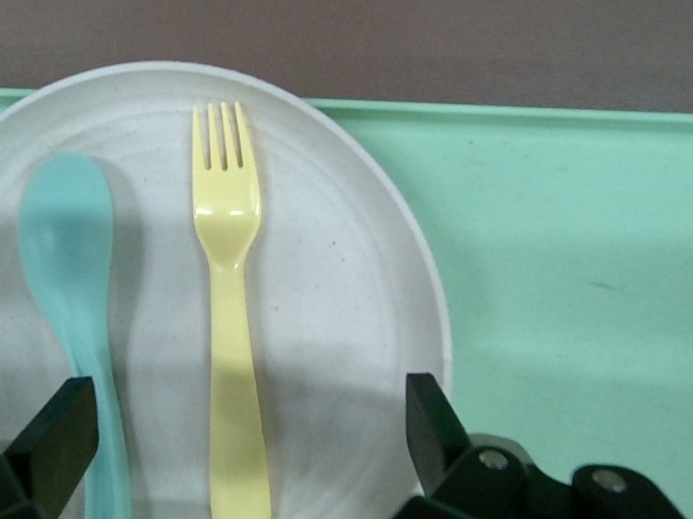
Prompt: For the fork at [226, 203] to end up at the tray at [571, 223], does it shift right or left?
Options: right | left
Response: right

Prompt: For the tray at [571, 223] to end up at the plate at [348, 312], does it shift right or left?
Options: right | left
Response: left

Prompt: Toward the fork at [226, 203], does the plate at [348, 312] need to move up or down in the image?
Options: down | up
Response: up

Prompt: To land on the tray at [571, 223], should the plate at [348, 312] move up or down on screen?
Options: up | down
Response: up

